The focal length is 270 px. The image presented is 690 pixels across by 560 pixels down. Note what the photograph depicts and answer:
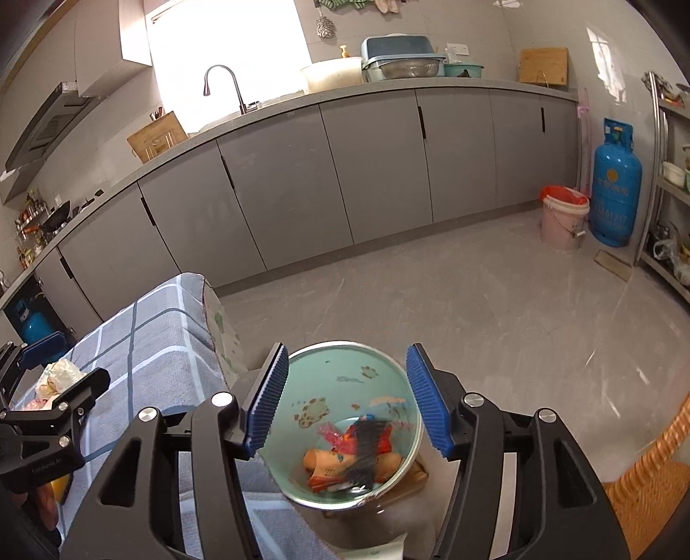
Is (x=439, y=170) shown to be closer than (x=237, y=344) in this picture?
No

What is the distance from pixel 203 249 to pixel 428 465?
1184mm

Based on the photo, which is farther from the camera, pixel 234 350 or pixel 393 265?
pixel 393 265

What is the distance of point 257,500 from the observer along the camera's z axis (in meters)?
0.165

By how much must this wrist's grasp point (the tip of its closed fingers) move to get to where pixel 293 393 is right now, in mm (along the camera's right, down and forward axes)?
(-80, 130, 242)

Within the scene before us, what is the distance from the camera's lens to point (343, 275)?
3.896ft

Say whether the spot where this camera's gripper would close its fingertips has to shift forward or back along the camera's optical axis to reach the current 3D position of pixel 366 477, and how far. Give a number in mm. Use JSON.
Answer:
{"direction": "forward", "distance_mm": 163}

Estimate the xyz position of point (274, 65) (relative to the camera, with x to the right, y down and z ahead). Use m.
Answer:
(-0.404, -1.245, 1.099)

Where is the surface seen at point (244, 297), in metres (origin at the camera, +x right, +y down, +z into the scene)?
(-0.493, 0.072, 1.230)

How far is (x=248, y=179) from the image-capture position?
38.09 inches

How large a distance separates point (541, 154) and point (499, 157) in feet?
1.137

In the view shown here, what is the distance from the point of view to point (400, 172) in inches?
41.86

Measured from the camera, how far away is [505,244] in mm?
1100

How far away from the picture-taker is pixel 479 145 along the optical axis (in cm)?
102.6

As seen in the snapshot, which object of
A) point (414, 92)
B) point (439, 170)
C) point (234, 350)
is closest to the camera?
point (234, 350)

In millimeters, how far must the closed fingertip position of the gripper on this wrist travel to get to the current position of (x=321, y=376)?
283

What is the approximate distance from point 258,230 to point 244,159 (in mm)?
319

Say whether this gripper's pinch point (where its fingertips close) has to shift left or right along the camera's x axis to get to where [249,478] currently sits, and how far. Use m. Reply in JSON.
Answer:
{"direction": "left", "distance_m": 0.090}

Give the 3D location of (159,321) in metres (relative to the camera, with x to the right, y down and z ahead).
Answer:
(-0.287, 0.059, 0.334)

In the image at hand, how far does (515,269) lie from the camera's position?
95.3 centimetres

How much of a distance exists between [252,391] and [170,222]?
3.978 feet

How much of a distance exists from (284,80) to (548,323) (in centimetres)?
172.9

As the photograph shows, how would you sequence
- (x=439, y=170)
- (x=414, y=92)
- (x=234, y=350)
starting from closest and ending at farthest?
(x=234, y=350) → (x=414, y=92) → (x=439, y=170)

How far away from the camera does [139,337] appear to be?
1.021ft

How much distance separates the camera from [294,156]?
95.2 cm

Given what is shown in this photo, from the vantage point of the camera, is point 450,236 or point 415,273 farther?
point 450,236

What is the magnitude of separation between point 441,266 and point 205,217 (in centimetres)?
103.8
